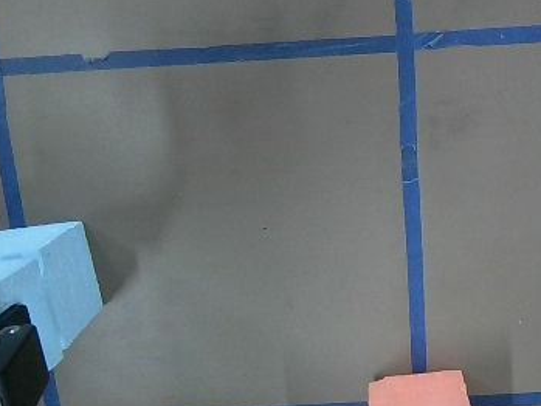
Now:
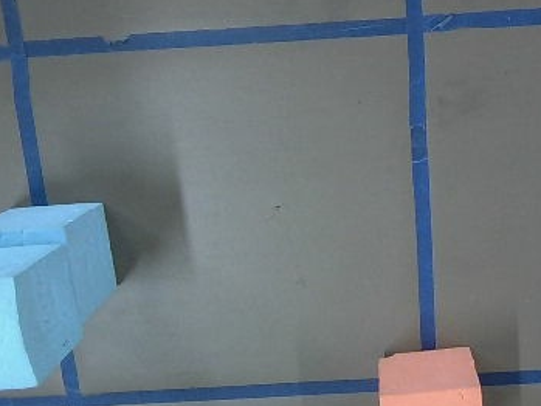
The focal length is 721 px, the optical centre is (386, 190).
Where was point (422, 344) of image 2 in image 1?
[413, 367]
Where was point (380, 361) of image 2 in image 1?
[370, 385]
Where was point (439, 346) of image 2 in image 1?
[430, 369]
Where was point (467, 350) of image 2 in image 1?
[458, 374]
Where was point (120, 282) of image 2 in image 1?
[104, 305]
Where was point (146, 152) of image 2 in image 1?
[128, 173]
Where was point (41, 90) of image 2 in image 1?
[17, 109]
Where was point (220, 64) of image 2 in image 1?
[204, 82]
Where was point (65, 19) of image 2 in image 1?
[42, 36]
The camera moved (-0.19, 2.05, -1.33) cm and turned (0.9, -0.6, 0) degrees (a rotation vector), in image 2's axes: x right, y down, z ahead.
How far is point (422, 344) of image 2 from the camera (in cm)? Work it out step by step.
Match in image 1: (413, 367)
Lens distortion: small
Without the rotation = (413, 367) rotated by (-0.9, 0.6, 0) degrees = (421, 379)
Shift in y = 379 - 344 = 35 px
Pixels from centre = 379 - 190 = 189 px
Depth = (focal length * move down - pixels from centre * move ahead) / shift = (721 * 2.05 - 189 * (-1.33)) / 35 = (1478.05 - (-251.37)) / 35 = 1729.42 / 35 = 49.4 cm
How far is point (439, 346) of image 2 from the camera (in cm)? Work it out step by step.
Match in image 1: (430, 369)
Lens distortion: small
Without the rotation = (430, 369) rotated by (-0.9, 0.6, 0) degrees = (438, 381)
Shift in y = 381 - 346 = 35 px
Pixels from centre = 381 - 190 = 191 px
Depth = (focal length * move down - pixels from centre * move ahead) / shift = (721 * 2.05 - 191 * (-1.33)) / 35 = (1478.05 - (-254.03)) / 35 = 1732.08 / 35 = 49.5 cm
